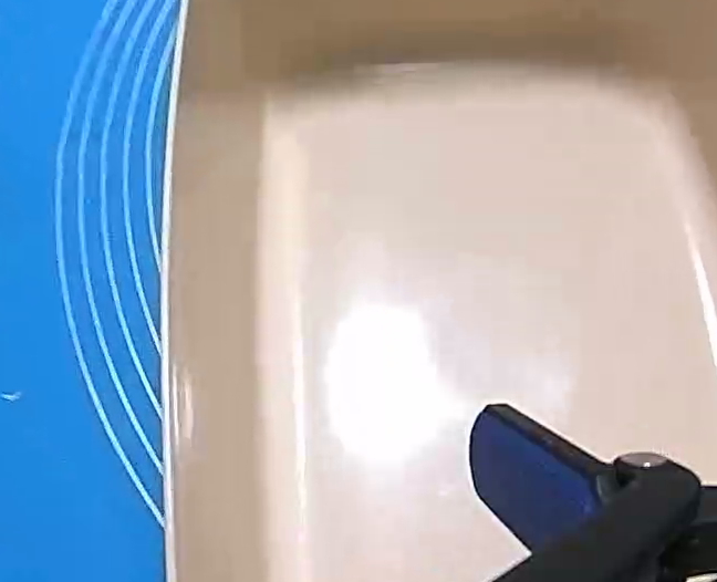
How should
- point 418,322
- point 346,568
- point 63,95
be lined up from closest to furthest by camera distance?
1. point 346,568
2. point 418,322
3. point 63,95

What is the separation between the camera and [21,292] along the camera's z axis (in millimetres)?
312

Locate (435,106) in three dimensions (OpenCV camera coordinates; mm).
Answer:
(34, -78, 349)

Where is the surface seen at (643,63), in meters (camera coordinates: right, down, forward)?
(0.131, -0.098, 0.347)

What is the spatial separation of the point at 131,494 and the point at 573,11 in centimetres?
26.8

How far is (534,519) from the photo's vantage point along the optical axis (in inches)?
4.99

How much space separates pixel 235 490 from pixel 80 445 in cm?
7.5

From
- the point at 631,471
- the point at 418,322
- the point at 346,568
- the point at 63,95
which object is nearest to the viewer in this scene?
the point at 631,471

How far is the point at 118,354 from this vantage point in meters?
0.30

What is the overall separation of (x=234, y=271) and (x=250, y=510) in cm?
8.3

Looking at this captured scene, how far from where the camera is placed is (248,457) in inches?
10.57

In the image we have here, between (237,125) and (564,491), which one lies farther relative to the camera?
(237,125)

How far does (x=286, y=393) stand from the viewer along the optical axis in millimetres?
292

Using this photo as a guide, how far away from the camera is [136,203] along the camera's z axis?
33.1 cm

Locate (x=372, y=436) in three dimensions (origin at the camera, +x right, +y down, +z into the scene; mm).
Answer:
(6, 51, 287)

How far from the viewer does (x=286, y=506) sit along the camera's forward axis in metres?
0.27

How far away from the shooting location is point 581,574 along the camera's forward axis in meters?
0.08

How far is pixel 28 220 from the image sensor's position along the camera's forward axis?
327 mm

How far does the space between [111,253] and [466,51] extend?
0.18 metres

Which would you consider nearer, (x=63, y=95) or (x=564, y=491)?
(x=564, y=491)

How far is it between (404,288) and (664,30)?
0.16 metres

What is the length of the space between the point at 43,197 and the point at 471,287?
0.18 m
